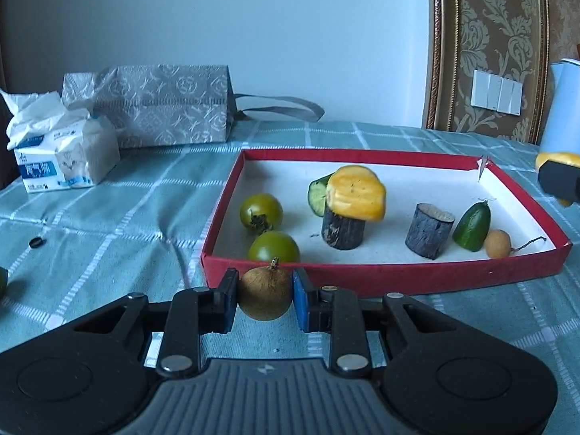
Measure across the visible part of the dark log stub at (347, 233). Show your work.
Physical span ~ 3.5 cm
Opposite edges: (322, 223), (363, 240)
Apparent span = sqrt((363 - 322)**2 + (240 - 223)**2) = 44 px
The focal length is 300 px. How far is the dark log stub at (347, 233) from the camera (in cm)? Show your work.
Depth = focal length * physical span / apparent span = 300 * 3.5 / 44 = 23.9 cm
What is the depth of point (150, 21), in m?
0.612
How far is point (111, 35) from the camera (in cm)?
62.7
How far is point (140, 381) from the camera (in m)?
0.052
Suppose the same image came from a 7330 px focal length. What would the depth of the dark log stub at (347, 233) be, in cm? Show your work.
Depth = focal length * physical span / apparent span = 7330 * 3.5 / 44 = 583.1 cm
